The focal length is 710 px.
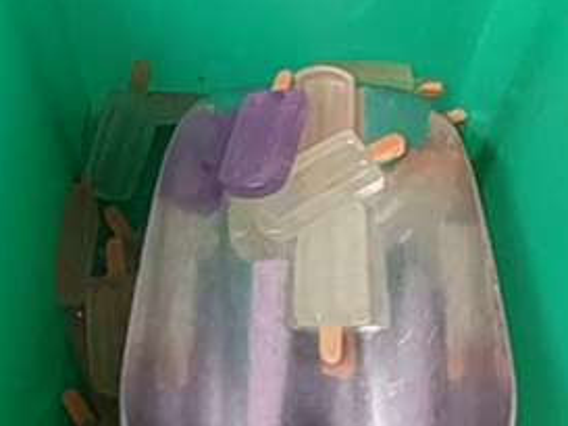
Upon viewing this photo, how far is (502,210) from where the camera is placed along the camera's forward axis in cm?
15.6

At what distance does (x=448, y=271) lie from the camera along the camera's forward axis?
4.95 inches

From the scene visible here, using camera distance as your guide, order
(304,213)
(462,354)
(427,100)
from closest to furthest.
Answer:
1. (462,354)
2. (304,213)
3. (427,100)

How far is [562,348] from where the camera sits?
0.123 metres

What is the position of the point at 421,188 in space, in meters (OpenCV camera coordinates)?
(0.027, -0.005, 0.139)

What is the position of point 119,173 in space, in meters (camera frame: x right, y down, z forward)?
(-0.038, -0.009, 0.161)

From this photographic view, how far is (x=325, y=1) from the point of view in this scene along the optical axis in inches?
5.93

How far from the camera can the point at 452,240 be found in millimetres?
130

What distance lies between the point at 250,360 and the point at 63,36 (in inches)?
3.26

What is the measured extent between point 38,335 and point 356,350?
0.196 ft

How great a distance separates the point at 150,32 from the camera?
0.154 meters

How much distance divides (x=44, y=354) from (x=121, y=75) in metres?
0.068

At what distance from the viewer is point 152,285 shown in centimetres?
12.3

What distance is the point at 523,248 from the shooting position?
144 mm

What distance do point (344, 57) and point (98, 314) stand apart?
0.260 feet

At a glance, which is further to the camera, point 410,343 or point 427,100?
point 427,100

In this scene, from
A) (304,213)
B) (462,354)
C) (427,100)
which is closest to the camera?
(462,354)

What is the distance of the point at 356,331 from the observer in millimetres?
120

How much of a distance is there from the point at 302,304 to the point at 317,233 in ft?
0.051

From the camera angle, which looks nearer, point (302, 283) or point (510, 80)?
point (302, 283)

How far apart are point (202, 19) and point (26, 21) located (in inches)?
1.63

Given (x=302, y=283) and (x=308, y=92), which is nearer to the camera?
(x=302, y=283)

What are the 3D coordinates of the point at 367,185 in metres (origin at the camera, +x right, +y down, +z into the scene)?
(0.016, -0.005, 0.140)
